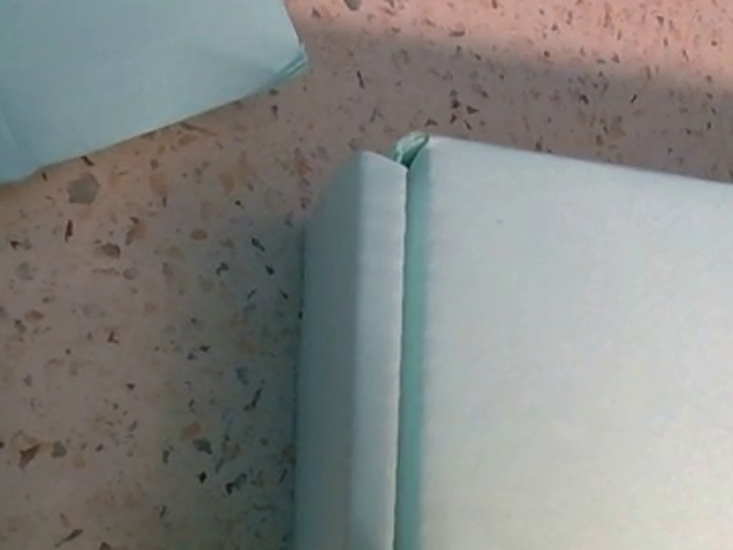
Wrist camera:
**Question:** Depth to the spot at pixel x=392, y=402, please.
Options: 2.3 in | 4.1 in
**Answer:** 4.1 in

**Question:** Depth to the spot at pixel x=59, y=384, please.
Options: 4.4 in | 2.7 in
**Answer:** 4.4 in

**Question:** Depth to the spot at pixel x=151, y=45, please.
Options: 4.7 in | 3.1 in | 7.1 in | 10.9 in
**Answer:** 4.7 in

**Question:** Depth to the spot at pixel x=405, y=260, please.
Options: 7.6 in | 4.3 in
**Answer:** 4.3 in

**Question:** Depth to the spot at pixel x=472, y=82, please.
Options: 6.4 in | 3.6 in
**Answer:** 6.4 in

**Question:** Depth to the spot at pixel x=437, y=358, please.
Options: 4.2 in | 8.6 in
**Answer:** 4.2 in

